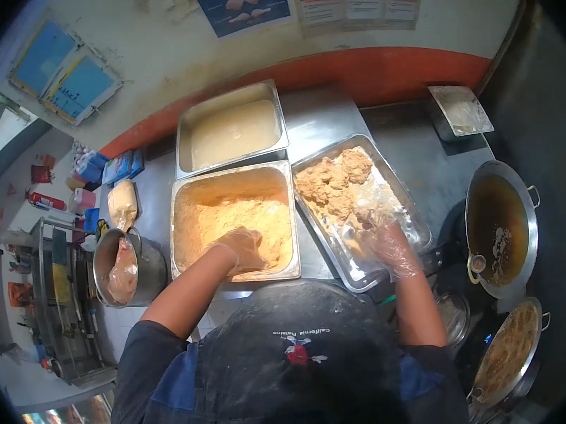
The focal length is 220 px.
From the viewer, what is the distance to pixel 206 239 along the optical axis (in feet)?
2.042

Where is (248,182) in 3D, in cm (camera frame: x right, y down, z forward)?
(-9.1, -7.7, 56.3)

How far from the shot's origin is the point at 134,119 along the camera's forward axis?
60.3 cm

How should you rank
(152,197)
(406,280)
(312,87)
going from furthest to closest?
(152,197) → (312,87) → (406,280)

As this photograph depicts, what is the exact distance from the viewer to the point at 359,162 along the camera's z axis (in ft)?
1.876

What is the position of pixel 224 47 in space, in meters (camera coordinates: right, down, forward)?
(-0.168, -0.475, 0.477)

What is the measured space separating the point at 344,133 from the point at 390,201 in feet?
0.837

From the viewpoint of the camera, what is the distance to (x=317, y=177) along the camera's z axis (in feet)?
1.907

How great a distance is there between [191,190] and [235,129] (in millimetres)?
221

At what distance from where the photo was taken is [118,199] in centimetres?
65.4

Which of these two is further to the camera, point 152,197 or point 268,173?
point 152,197

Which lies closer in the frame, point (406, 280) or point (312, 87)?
point (406, 280)

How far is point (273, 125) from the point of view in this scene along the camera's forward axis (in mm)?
592

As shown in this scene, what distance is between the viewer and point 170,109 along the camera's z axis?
622 millimetres

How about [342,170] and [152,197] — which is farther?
[152,197]

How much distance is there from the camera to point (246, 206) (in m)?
0.616

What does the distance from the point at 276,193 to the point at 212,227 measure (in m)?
0.221

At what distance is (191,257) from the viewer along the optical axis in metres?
0.545

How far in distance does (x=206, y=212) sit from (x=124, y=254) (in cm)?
29.6

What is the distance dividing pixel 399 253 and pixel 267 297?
26.3cm

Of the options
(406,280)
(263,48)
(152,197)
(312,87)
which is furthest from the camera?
(152,197)

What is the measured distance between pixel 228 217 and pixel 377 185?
17.55 inches

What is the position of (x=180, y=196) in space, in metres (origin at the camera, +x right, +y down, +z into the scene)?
(-0.275, -0.043, 0.535)
